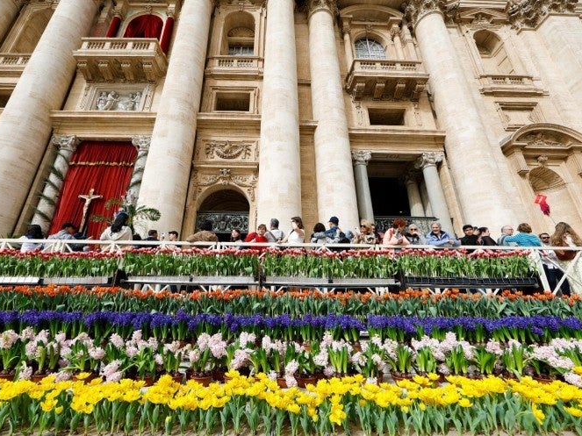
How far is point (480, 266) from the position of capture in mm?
5661

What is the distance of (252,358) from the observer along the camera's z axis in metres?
2.61

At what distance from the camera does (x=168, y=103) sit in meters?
11.6

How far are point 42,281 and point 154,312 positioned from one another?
141 inches

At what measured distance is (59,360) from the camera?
2.65 metres

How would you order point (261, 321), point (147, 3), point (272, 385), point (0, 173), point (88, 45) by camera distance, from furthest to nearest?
point (147, 3), point (88, 45), point (0, 173), point (261, 321), point (272, 385)

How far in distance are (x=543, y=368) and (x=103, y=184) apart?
14.1 metres

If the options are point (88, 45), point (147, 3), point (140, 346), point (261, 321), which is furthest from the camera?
point (147, 3)

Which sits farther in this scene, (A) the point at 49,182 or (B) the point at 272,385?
(A) the point at 49,182

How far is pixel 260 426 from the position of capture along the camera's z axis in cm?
205

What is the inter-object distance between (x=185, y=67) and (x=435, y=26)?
1314 cm

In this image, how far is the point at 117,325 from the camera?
117 inches

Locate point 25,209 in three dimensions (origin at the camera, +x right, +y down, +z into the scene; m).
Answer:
(-10.39, -0.34, 10.67)

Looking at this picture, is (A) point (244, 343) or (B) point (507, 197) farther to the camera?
(B) point (507, 197)

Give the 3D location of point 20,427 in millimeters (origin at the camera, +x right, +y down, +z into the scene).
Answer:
(-1847, 1431, 1857)

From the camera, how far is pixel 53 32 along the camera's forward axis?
12.9m

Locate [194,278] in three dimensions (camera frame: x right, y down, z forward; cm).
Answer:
(-182, 114, 528)

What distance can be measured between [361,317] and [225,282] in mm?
2615

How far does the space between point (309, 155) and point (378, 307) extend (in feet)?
33.7

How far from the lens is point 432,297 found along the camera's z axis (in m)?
4.05

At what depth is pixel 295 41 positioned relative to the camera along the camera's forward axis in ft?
50.9

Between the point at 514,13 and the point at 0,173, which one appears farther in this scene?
the point at 514,13

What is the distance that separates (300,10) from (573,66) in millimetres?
14682
